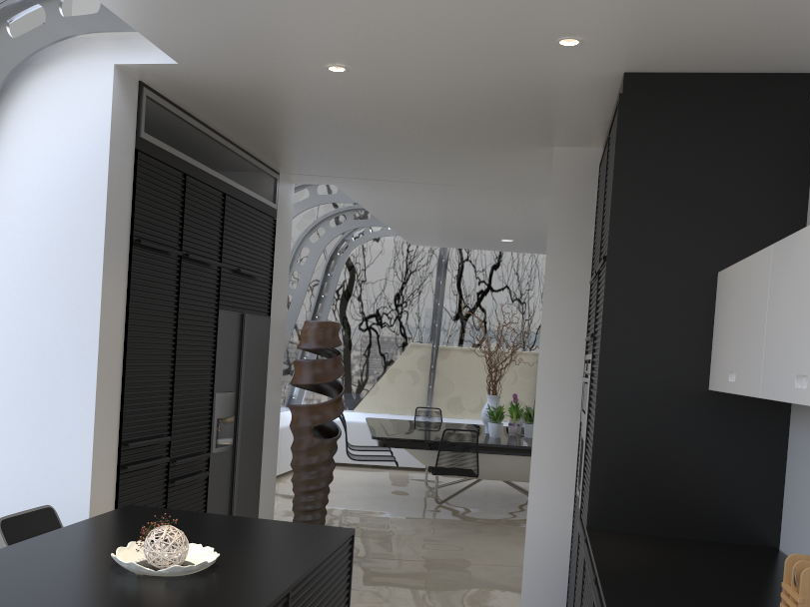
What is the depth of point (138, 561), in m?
2.81
